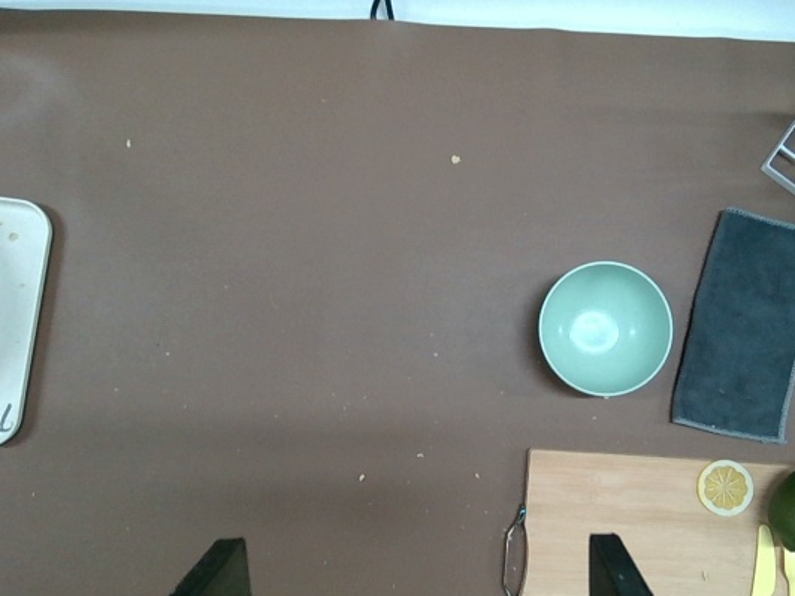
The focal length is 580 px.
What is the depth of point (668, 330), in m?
0.575
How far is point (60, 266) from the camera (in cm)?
62.0
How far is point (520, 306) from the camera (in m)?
0.621
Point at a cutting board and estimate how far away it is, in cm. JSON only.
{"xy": [692, 554], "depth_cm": 60.2}
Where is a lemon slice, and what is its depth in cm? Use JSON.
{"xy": [727, 487], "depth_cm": 60.4}
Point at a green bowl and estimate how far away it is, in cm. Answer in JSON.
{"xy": [607, 315], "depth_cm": 60.8}
